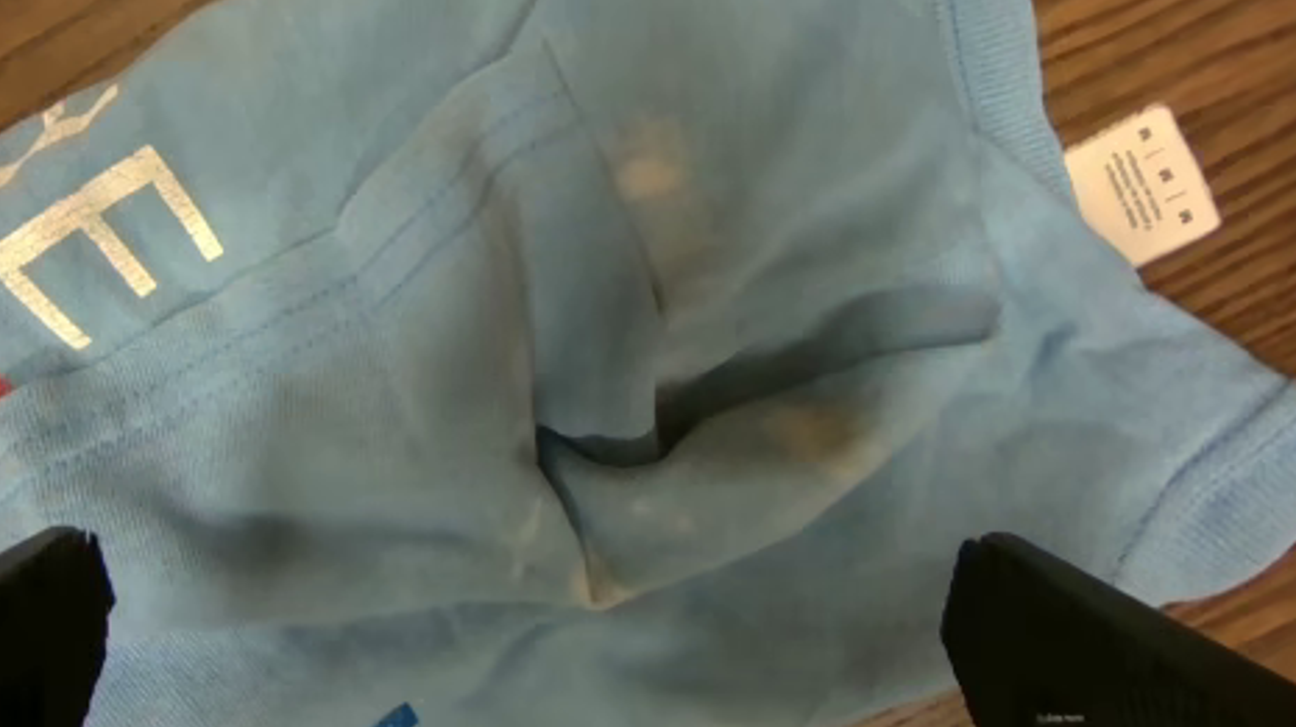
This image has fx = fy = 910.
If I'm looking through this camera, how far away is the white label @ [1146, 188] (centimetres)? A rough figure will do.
17 cm or so.
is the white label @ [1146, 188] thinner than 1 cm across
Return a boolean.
False
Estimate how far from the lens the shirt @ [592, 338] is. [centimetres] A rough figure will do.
The depth is 16 cm.
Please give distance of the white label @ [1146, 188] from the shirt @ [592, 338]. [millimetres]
Approximately 110 mm.
